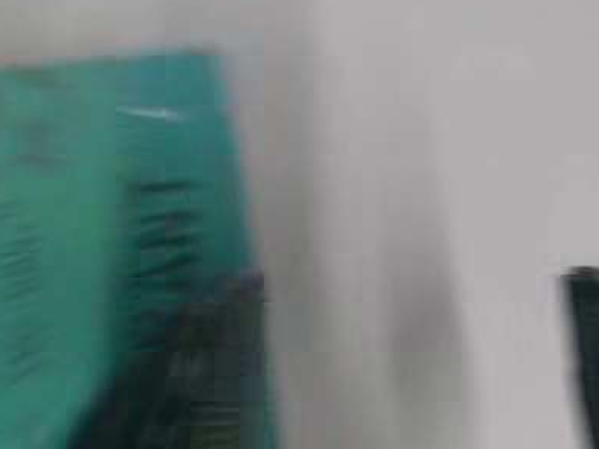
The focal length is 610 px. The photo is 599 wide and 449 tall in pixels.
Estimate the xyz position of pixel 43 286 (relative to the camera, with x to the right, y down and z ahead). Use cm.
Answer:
(-4.7, 1.1, 11.5)

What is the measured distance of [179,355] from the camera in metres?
0.07

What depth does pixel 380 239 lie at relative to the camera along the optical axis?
0.14 meters

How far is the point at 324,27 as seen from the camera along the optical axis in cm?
15.4

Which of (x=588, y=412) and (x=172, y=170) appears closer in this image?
(x=588, y=412)

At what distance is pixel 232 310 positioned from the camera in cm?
8.2

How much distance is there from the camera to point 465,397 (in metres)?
0.12

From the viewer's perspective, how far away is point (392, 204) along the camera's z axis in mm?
139

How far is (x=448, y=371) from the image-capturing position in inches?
4.88

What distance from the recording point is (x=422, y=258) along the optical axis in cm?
13.4

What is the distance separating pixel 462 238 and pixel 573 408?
4.2cm

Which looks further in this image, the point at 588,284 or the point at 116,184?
the point at 116,184

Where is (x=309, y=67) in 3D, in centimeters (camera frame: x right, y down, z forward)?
(0.3, -3.9, 15.1)

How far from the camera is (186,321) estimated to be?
0.08 m

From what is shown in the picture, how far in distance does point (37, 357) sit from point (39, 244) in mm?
23

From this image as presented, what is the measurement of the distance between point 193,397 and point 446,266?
0.262 feet

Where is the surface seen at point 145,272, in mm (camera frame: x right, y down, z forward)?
(-29, 9, 118)

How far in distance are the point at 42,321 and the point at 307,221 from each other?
0.06 m

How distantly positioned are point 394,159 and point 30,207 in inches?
3.09

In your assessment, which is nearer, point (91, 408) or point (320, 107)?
point (91, 408)
